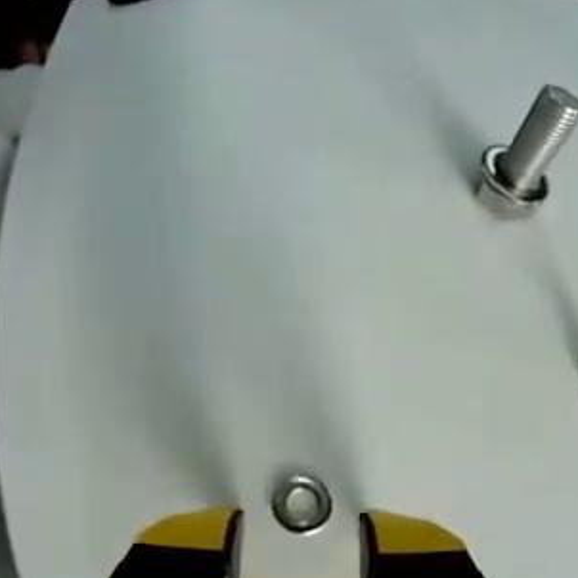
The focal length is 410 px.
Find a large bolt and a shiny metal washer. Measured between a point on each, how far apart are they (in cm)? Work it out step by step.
Large bolt: pixel (534, 138), depth ≈ 12.3 cm
Shiny metal washer: pixel (305, 504), depth ≈ 12.3 cm
Difference across the image ≈ 16.1 cm
Depth difference = 12.3 − 12.3 = 0.0 cm
Distance = √(difference across the image² + depth difference²) = √(16.1² + 0.0²) = 16.1 cm
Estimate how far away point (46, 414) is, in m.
0.134
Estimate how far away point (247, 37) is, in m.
0.218
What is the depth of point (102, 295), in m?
0.151
